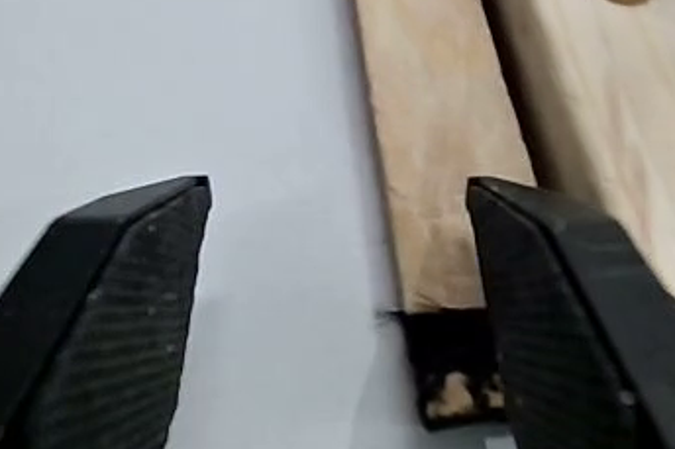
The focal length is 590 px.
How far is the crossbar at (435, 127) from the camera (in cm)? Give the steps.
Actual span ≈ 2.9 cm
Opposite edges: (373, 137), (517, 116)
Apparent span = √((517 - 373)² + (137 - 116)²) = 146 px
Depth = focal length × actual span / apparent span = 590 × 2.9 / 146 = 11.7 cm
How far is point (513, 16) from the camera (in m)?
0.127
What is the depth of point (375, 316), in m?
0.107
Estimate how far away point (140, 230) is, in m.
0.073
